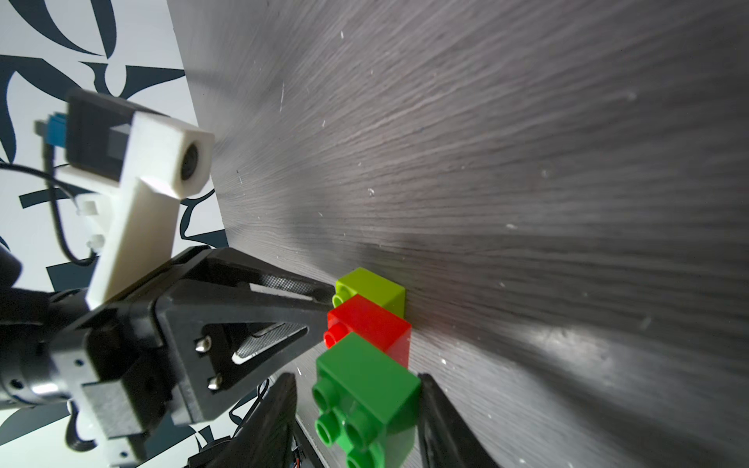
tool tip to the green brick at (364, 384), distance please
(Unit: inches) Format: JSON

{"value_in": 0.6}

